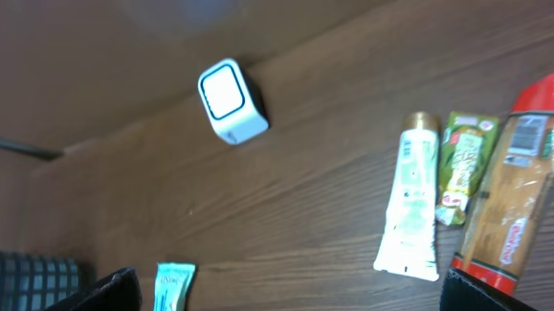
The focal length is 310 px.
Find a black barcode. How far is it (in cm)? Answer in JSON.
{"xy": [531, 123], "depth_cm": 34.0}
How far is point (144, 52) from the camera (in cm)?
57.6
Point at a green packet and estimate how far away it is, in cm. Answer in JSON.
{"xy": [469, 135], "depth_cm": 36.7}
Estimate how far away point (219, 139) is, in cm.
62.0
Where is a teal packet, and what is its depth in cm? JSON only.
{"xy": [175, 273], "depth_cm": 55.3}
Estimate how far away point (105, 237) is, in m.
0.71
